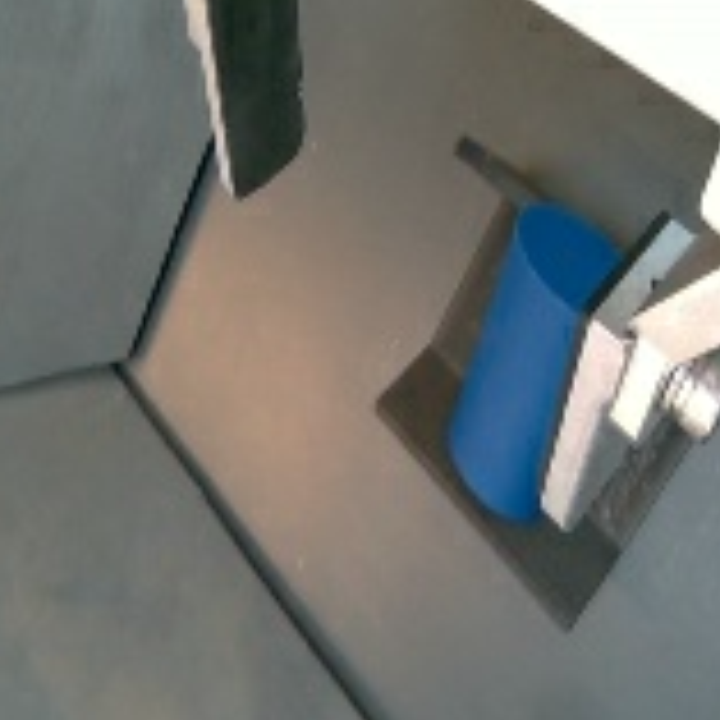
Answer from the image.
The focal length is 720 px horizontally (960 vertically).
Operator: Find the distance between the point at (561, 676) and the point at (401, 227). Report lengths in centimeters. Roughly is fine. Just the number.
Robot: 19
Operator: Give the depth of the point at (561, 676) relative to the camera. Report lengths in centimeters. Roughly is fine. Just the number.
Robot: 34
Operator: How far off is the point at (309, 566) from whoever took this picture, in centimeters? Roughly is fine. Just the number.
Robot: 41
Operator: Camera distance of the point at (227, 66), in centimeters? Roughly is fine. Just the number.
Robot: 15
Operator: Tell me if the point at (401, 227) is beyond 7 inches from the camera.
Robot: Yep
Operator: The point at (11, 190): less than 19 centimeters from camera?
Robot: Nope
